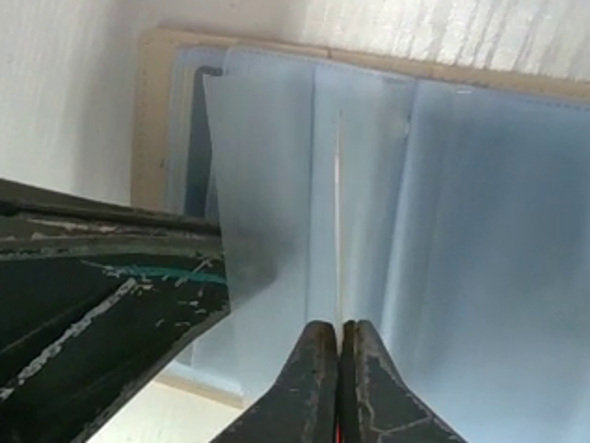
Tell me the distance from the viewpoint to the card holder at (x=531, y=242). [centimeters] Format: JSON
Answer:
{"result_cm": 17.9}
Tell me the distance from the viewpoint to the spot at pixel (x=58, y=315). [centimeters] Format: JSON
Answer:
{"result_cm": 18.8}
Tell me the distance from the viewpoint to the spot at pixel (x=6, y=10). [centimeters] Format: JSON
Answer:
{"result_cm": 26.5}
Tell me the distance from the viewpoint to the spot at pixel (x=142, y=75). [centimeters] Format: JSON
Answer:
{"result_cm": 23.4}
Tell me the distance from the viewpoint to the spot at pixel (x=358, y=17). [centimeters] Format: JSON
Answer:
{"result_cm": 20.2}
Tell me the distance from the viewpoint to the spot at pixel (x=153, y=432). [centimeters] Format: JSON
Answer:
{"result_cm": 25.7}
